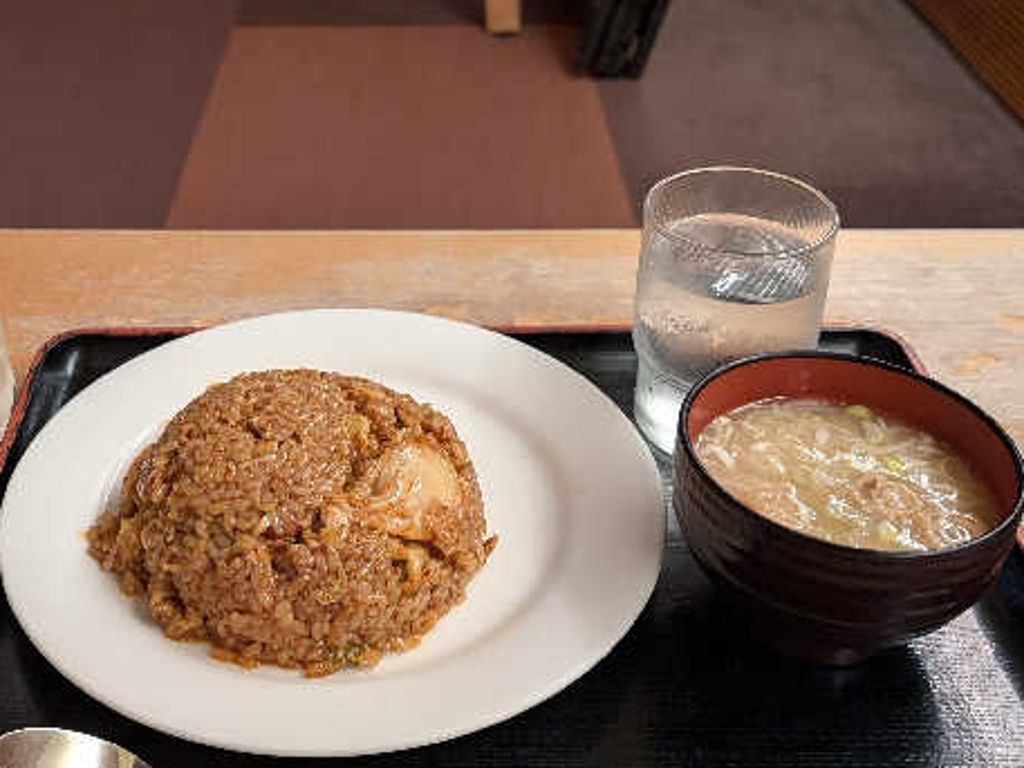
what depth is the white ceramic plate at <467, 657> at
(in m) A rough figure will do. Digits only.
0.54
How much greater is the camera distance to the spot at <931, 126> than to the spot at <234, 612>? (in m) A rough figure will do. Digits only.
1.28
Quick one: depth of the black serving tray at <628, 733>? (in m) A rough figure will do. Digits only.
0.54
Order the spot at <384, 180> and the spot at <110, 610> by distance to the camera: which is closest?
spot at <110, 610>
